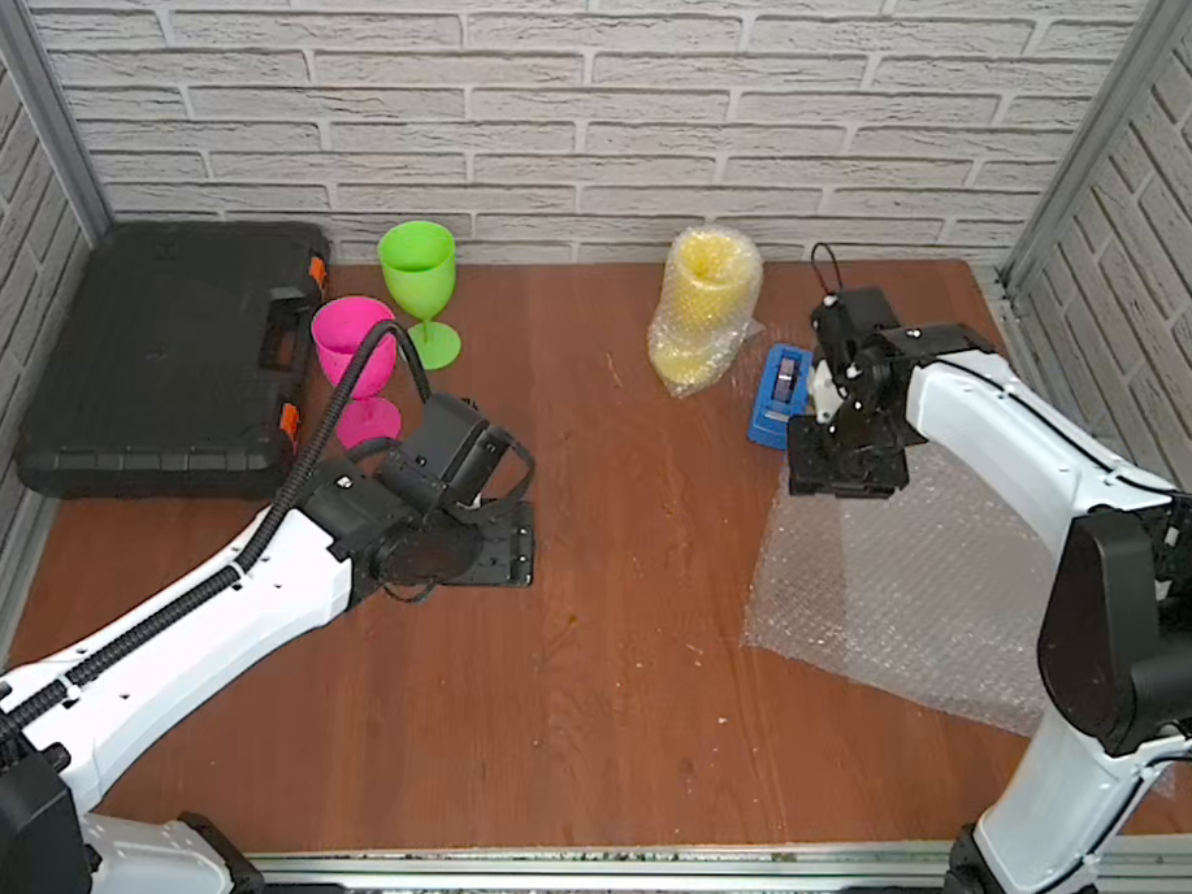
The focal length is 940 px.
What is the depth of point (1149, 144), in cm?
102.3
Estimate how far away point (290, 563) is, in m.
0.524
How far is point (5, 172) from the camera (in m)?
1.004
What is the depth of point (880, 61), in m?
1.043
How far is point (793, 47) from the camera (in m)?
1.024
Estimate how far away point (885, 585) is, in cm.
94.1
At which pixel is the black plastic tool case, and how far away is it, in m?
(177, 361), 1.039 m
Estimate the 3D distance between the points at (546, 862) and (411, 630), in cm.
23.8
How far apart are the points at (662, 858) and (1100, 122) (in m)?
0.909
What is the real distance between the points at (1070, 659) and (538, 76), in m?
0.779
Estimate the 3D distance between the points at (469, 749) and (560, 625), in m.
0.145
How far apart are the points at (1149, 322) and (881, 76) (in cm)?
39.3
